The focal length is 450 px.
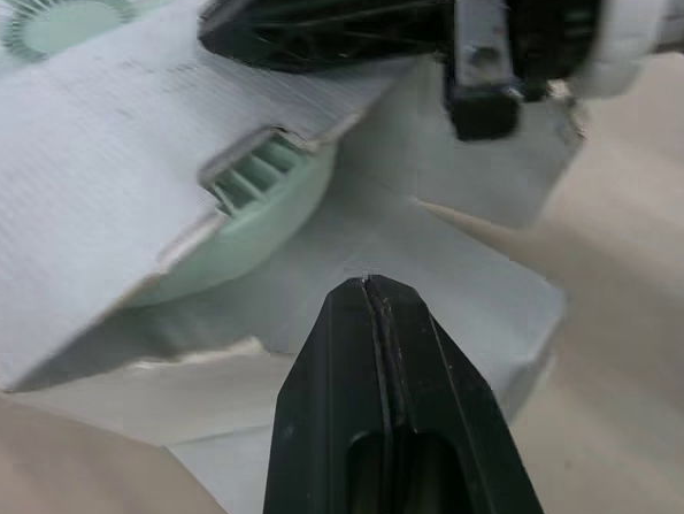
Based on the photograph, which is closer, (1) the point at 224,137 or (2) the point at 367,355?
(2) the point at 367,355

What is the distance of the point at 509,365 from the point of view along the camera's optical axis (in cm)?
18.6

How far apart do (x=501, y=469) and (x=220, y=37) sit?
0.447ft

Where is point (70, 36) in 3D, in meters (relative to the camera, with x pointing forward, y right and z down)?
(0.150, -0.090, -0.073)

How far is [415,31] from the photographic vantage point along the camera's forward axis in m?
0.13

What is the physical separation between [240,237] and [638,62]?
12.3 cm

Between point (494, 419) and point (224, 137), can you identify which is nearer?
point (494, 419)

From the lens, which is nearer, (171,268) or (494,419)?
(494,419)

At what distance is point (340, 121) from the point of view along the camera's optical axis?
135 millimetres

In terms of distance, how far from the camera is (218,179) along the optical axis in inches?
4.79

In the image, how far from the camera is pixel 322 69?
143 mm

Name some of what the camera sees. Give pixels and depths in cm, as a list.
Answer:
- pale green fan (259, 204): 13.0 cm

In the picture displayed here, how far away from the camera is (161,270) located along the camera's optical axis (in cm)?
10.5

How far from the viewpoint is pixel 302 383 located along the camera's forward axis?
0.06 meters

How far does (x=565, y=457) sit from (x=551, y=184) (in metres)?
0.11

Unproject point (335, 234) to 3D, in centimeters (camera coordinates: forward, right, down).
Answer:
(21.3, -0.3, -1.1)

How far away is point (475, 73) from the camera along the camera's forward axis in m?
0.11

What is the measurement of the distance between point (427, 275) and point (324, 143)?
0.301 feet
